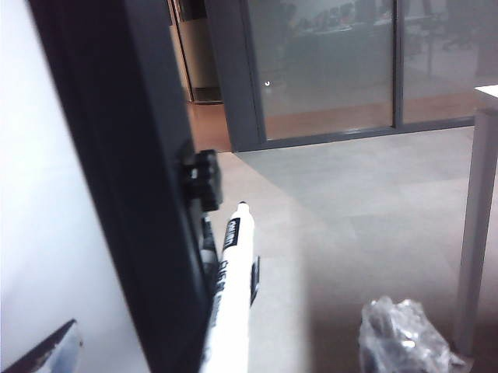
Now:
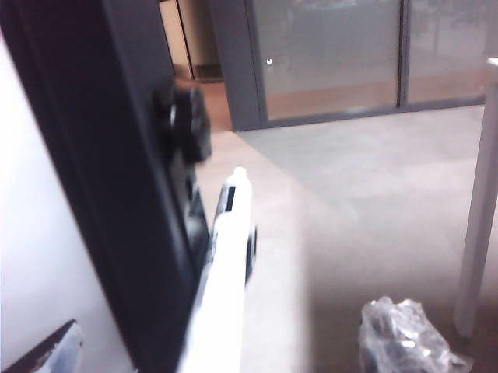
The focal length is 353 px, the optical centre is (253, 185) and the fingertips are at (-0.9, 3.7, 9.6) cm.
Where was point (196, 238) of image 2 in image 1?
[209, 264]
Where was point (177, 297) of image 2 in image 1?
[195, 316]
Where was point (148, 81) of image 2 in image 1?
[177, 147]
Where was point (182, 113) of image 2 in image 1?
[201, 172]
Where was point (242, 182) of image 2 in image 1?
[246, 217]
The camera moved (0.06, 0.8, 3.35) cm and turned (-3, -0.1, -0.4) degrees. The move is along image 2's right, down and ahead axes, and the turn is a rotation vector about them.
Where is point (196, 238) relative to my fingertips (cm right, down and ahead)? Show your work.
Match in image 1: (209, 264)
Lens distortion: small
With the camera's turn undone = (209, 264) rotated by (3, 0.1, 0.4) degrees = (210, 244)
Disparity in x = 210 − 196 = 14 px
Pixels from centre = 210 − 253 = -43 px
Depth = (focal length × move right − pixels from centre × move ahead) / disparity = (353 × 0.06 − (-43) × 3.35) / 14 = (21.18 − (-144.05)) / 14 = 165.23 / 14 = 11.8 cm
Right of the camera = (x − centre x) × depth / focal length = (196 − 253) × 11.8 / 353 = -1.9 cm
Down from the camera = (y − centre y) × depth / focal length = (238 − 185) × 11.8 / 353 = 1.8 cm
Offset = (right, down, depth) − fingertips = (-1.9, 1.8, 11.8) − (-0.9, 3.7, 9.6) = (-1.0, -1.9, 2.2) cm
Between the fingers? no
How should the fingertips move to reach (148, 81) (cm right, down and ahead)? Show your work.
Match in image 1: (177, 147)
Lens distortion: small
With the camera's turn undone = (177, 147) rotated by (3, 0.1, 0.4) degrees = (177, 128)
Disparity in y = 128 − 81 = 47 px
Pixels from centre = 128 − 185 = -57 px
Depth = (focal length × move down − pixels from centre × move ahead) / disparity = (353 × 0.8 − (-57) × 3.35) / 47 = (282.4 − (-190.95)) / 47 = 473.35 / 47 = 10.1 cm
Right of the camera = (x − centre x) × depth / focal length = (148 − 253) × 10.1 / 353 = -3.0 cm
Down from the camera = (y − centre y) × depth / focal length = (81 − 185) × 10.1 / 353 = -3.0 cm
Offset = (right, down, depth) − fingertips = (-3.0, -3.0, 10.1) − (-0.9, 3.7, 9.6) = (-2.1, -6.7, 0.5) cm
Between the fingers? no
